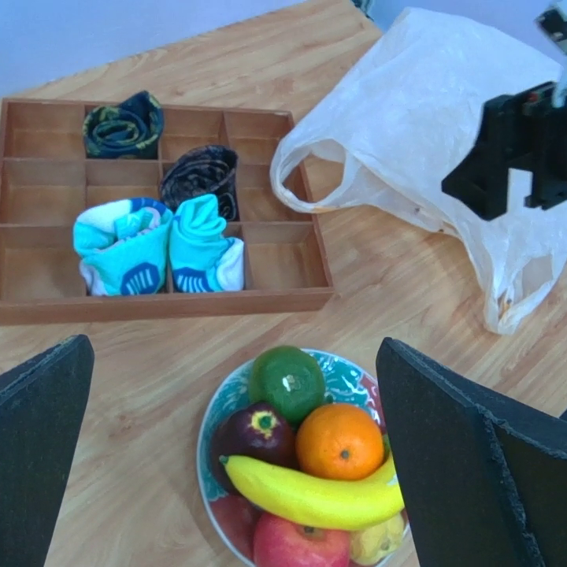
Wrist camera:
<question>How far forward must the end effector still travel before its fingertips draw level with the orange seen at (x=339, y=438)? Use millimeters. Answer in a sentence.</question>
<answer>The approach depth from the fingertips to the orange seen at (x=339, y=438) is about 96 millimeters.</answer>
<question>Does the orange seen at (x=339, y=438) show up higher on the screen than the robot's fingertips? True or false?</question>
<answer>False.</answer>
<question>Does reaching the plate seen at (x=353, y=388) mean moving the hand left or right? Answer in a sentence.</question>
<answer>For alignment with the plate seen at (x=353, y=388), the direction of travel is right.</answer>
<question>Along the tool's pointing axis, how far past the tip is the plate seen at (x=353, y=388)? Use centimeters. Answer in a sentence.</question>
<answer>The axial distance from the jaws to the plate seen at (x=353, y=388) is 17.9 centimeters.</answer>
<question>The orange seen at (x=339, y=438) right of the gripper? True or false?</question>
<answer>True</answer>
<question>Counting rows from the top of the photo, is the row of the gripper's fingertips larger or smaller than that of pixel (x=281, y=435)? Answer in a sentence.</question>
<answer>The row number is smaller for the gripper's fingertips.</answer>
